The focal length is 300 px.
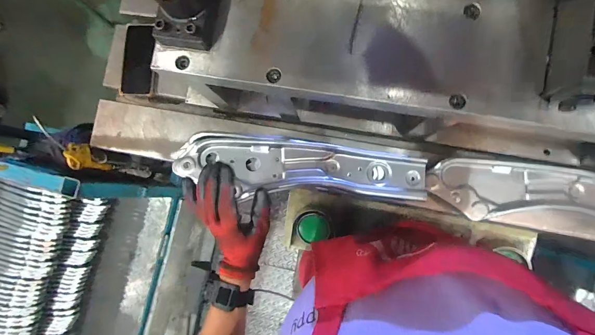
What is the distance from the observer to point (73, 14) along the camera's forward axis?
1.849m

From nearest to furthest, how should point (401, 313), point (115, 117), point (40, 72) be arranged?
point (401, 313) → point (115, 117) → point (40, 72)

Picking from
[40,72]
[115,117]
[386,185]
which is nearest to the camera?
[386,185]

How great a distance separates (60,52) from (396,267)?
8.061ft

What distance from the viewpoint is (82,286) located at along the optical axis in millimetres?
911

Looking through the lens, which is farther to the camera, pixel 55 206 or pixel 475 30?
pixel 55 206

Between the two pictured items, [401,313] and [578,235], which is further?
[578,235]

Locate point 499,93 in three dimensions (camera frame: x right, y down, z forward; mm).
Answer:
(257, -93, 376)

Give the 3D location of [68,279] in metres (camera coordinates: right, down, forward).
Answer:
(-0.681, 0.334, 0.882)

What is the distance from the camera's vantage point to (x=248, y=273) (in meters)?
0.428

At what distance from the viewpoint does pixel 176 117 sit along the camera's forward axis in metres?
0.645

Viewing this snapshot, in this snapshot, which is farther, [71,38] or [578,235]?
[71,38]

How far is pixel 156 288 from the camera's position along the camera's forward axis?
97.7 cm

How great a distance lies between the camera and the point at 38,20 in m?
1.793

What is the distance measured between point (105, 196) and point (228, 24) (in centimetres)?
79.6

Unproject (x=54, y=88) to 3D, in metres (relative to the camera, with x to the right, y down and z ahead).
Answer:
(-1.581, -0.512, 1.924)

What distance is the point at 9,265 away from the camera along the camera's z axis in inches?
30.72

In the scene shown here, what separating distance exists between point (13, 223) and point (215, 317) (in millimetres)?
743

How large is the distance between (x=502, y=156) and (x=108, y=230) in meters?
1.098

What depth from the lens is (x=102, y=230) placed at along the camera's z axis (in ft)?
3.096

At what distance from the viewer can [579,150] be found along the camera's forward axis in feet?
1.681

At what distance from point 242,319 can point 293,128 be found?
0.385 m

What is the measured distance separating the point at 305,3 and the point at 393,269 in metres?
0.364
